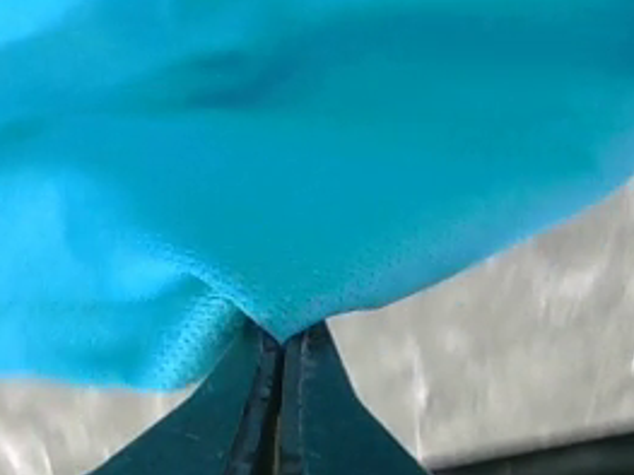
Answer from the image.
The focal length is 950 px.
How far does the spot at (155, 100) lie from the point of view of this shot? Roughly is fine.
23 cm
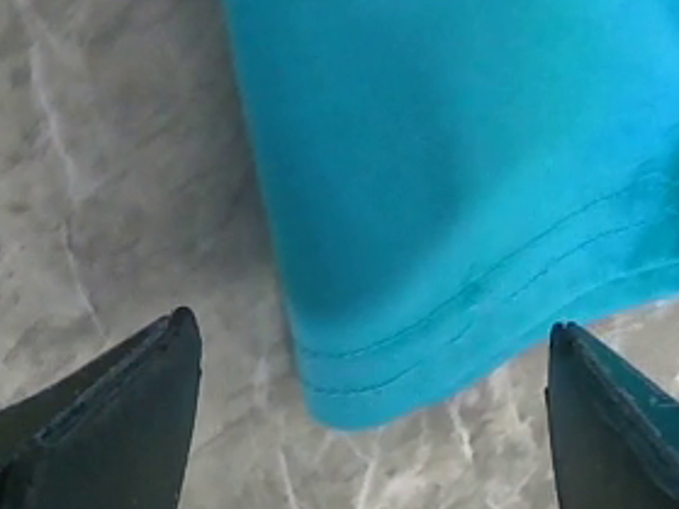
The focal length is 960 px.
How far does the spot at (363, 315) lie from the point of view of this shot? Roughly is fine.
18 cm
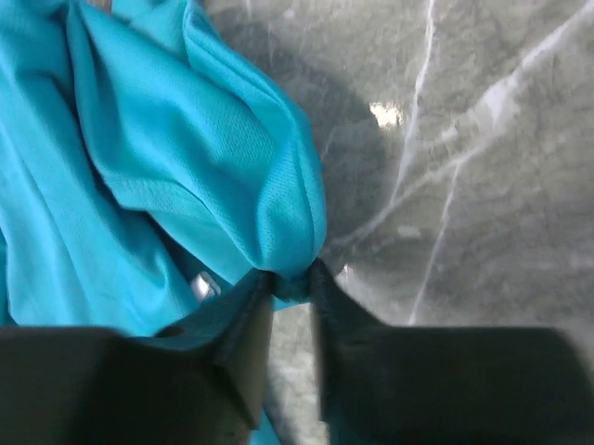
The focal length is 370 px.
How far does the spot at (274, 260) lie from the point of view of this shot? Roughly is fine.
13 cm
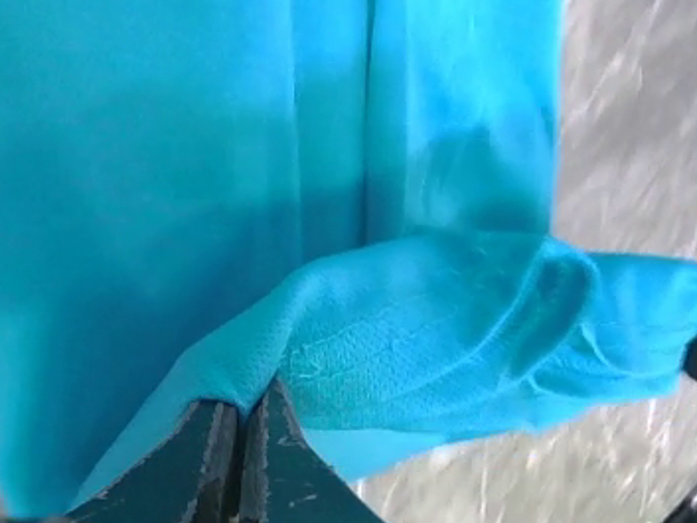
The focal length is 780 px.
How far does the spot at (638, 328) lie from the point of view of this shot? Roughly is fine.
23 cm
